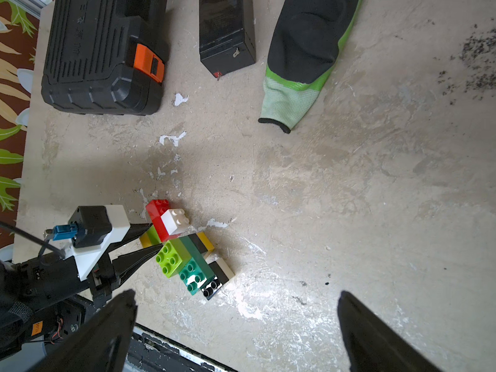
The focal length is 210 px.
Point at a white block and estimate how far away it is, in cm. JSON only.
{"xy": [176, 222], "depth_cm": 31.6}
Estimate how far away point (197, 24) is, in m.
0.364
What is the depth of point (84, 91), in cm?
35.9
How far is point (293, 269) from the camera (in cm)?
27.0
